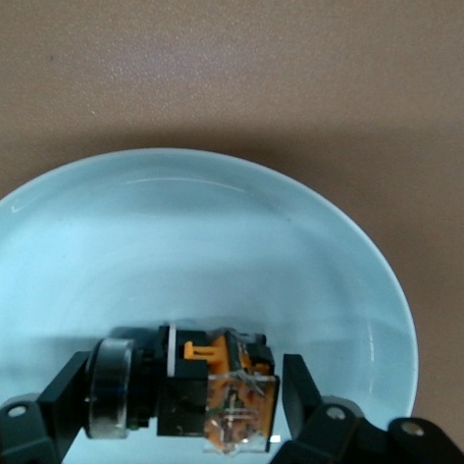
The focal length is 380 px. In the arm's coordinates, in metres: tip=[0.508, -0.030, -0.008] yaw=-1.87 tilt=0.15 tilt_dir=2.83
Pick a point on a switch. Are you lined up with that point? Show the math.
Switch: pixel (216, 386)
Where the gripper would land: (192, 368)
Error right in the picture ~ 0.010 m
Error up in the picture ~ 0.015 m (measured parallel to the ground, though from here the point appears below the landing spot)
Picture right, in the arm's axes = (cos(yaw), sin(yaw)) = (cos(-1.87), sin(-1.87)) = (-0.295, -0.956)
Picture up, in the arm's axes = (-sin(yaw), cos(yaw)) = (0.956, -0.295)
Move = error right * picture right + error up * picture up = 0.010 * (-0.295, -0.956) + 0.015 * (0.956, -0.295) = (0.011, -0.014) m
Target = tip + move = (0.508, -0.030) + (0.011, -0.014) = (0.519, -0.044) m
Distance to move = sqrt(0.011**2 + (-0.014)**2) = 0.018 m
Lined up (within 0.02 m)? 0.018 < 0.02, so yes
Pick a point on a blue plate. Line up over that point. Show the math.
Blue plate: pixel (166, 238)
Where the gripper would land: (192, 368)
Error right in the picture ~ -0.008 m
Error up in the picture ~ 0.060 m
Picture right, in the arm's axes = (cos(yaw), sin(yaw)) = (cos(-1.87), sin(-1.87)) = (-0.295, -0.956)
Picture up, in the arm's axes = (-sin(yaw), cos(yaw)) = (0.956, -0.295)
Move = error right * picture right + error up * picture up = -0.008 * (-0.295, -0.956) + 0.060 * (0.956, -0.295) = (0.060, -0.010) m
Target = tip + move = (0.508, -0.030) + (0.060, -0.010) = (0.568, -0.040) m
Distance to move = sqrt(0.060**2 + (-0.010)**2) = 0.061 m
Lined up before the move (within 0.02 m)? 0.061 >= 0.02, so no
